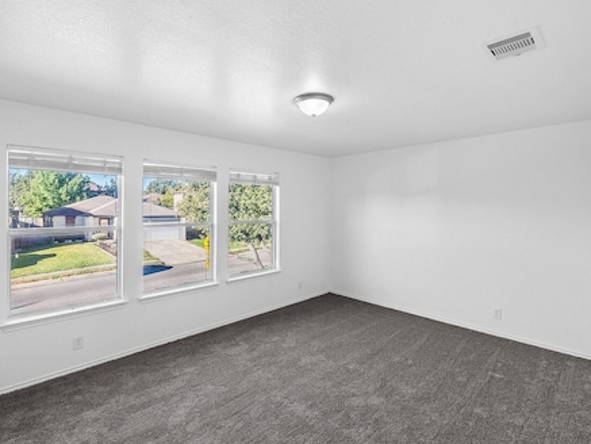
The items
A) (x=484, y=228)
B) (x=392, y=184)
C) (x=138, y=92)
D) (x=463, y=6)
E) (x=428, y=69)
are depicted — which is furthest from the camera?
(x=392, y=184)

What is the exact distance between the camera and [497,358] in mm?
3709

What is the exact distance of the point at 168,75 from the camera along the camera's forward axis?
94.3 inches

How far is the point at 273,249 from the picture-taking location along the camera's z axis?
5456 mm

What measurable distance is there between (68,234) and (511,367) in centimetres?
449

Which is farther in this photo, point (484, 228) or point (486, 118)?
point (484, 228)

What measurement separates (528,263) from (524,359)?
1.07 meters

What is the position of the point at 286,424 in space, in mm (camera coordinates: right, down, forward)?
(-68, 1453, 2622)

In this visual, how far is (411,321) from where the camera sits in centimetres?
483

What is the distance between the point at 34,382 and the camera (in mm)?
3186

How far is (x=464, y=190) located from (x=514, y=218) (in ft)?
2.18

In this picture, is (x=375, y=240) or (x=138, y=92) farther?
(x=375, y=240)

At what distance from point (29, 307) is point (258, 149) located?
3170 mm

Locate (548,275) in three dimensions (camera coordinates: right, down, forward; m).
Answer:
(2.81, 0.58, 3.94)

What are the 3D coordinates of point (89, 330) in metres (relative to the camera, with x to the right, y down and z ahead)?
(-2.02, 1.06, 3.52)

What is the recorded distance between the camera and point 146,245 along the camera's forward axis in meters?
4.04

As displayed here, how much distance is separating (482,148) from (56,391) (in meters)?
5.12

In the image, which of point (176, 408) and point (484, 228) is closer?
point (176, 408)

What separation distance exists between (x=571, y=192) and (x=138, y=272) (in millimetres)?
4717

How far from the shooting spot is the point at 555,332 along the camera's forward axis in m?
3.91

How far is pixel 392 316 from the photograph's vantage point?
5.06 metres

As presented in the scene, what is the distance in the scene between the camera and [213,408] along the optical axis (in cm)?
283

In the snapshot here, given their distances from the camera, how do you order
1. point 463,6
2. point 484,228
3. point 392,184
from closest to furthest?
point 463,6, point 484,228, point 392,184
